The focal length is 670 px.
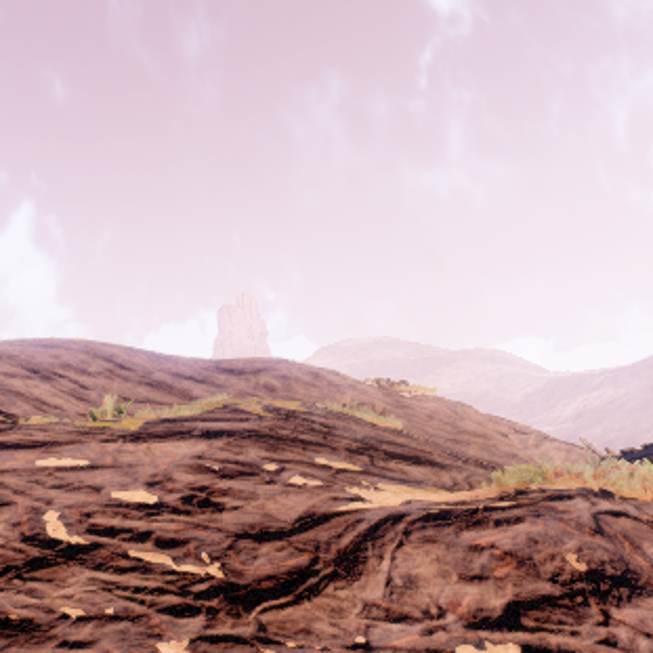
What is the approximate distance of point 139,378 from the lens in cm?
1281

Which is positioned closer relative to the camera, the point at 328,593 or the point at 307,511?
the point at 328,593

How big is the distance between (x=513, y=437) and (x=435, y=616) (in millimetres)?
16006

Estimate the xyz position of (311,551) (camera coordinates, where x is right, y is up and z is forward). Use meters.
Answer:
(-0.16, -1.62, 5.08)

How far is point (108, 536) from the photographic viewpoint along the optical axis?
518 centimetres

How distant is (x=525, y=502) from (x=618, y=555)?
795 mm

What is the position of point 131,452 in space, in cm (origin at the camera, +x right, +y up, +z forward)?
(-213, -135, 707)

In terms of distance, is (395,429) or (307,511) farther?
(395,429)

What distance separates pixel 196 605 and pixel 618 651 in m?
2.36

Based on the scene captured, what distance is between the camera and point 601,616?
14.4 ft

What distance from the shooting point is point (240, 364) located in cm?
1588

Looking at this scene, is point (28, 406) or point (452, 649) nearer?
point (452, 649)

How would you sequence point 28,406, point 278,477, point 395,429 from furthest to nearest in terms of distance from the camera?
point 395,429, point 28,406, point 278,477

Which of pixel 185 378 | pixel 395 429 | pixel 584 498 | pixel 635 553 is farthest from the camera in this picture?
pixel 185 378

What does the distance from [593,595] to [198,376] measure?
10671 millimetres

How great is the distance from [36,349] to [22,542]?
8496mm

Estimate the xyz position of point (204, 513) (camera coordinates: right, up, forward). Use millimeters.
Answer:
(-1078, -1580, 5754)

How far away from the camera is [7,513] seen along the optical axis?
5.38m

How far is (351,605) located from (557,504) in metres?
1.89

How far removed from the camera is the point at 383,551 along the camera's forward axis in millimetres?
4979

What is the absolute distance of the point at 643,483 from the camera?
6.16 meters

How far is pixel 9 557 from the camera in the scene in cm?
470

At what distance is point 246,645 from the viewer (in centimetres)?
380
